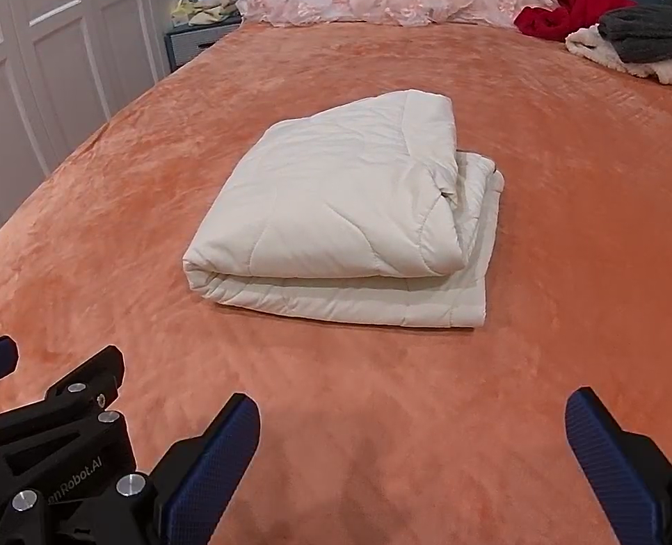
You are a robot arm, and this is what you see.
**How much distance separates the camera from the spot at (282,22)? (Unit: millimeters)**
1309 millimeters

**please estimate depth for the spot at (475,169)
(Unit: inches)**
16.0 inches

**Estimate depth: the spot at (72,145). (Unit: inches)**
53.1 inches

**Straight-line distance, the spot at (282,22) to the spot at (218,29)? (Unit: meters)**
0.563 meters

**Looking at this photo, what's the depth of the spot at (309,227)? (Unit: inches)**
13.1 inches

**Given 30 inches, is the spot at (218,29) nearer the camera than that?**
No

